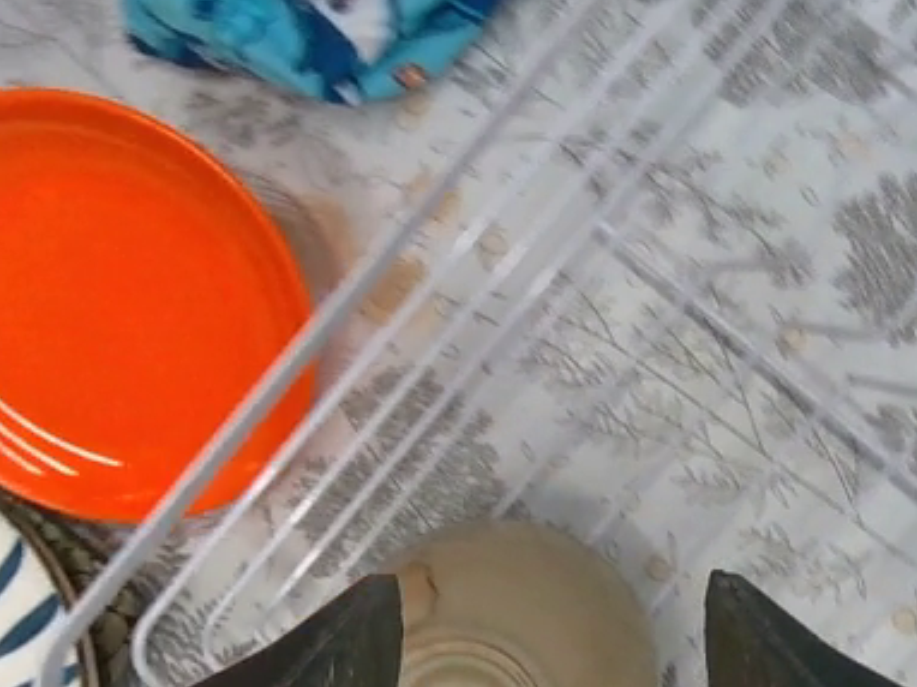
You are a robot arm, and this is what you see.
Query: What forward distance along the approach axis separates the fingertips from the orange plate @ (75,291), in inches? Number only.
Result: 6.8
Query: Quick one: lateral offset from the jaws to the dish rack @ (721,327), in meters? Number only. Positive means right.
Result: 0.059
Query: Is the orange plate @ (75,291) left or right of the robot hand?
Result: left
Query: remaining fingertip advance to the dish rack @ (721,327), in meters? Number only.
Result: 0.180
